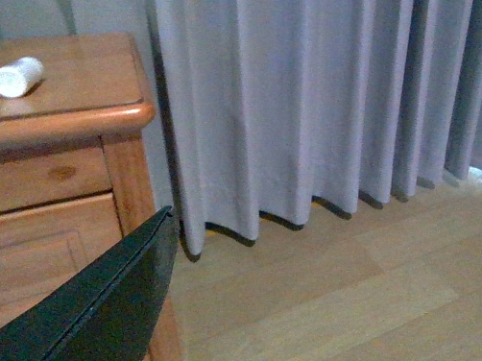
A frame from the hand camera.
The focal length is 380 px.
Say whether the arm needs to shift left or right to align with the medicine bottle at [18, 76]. Left
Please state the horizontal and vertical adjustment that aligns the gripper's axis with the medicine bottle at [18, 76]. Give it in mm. Left: 286 mm and down: 67 mm
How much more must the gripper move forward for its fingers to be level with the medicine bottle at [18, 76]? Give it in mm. About 275 mm
